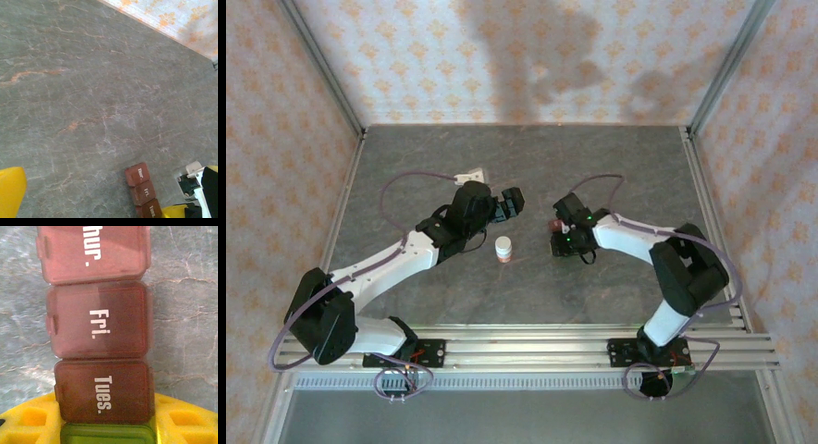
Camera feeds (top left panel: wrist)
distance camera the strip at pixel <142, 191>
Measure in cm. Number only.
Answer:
27.5
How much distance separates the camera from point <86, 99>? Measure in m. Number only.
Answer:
0.323
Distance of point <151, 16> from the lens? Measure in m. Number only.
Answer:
0.525
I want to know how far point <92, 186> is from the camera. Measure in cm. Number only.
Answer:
26.9
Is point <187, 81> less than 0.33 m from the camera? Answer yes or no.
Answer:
No
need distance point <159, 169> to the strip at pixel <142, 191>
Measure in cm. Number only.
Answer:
8.9
